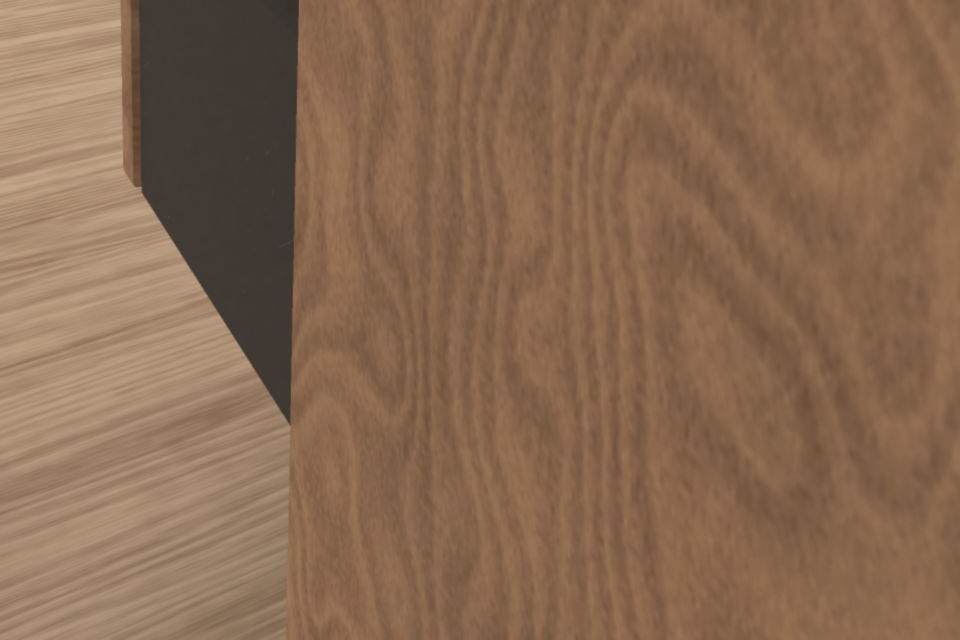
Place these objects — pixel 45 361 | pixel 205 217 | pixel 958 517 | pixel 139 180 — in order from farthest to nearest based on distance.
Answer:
1. pixel 45 361
2. pixel 139 180
3. pixel 205 217
4. pixel 958 517

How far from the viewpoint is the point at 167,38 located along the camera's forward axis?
445 mm

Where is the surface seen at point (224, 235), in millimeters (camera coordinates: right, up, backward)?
(-54, 18, -412)

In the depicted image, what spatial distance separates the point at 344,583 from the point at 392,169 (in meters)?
0.08

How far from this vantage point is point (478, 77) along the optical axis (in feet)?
0.78

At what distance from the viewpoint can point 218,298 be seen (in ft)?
1.39

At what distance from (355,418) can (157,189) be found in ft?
0.61

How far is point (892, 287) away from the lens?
0.516 ft

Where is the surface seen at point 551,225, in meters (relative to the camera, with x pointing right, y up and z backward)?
(0.008, 0.011, -0.221)

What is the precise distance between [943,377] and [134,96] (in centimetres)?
35.3

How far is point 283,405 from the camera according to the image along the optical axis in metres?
0.38

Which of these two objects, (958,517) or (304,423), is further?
(304,423)

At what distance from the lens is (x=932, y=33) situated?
14.9cm

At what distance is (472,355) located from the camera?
24.9 centimetres

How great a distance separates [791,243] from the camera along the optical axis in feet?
0.56

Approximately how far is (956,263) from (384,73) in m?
0.14

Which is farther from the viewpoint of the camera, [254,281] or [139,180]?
[139,180]

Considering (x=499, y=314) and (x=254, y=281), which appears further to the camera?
(x=254, y=281)

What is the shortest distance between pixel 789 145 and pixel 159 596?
37.5cm

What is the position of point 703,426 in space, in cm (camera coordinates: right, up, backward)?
(2.2, -1.0, -19.1)

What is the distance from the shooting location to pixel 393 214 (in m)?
0.27

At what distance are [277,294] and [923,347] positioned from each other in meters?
0.23

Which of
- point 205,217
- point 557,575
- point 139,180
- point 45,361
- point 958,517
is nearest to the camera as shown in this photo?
point 958,517
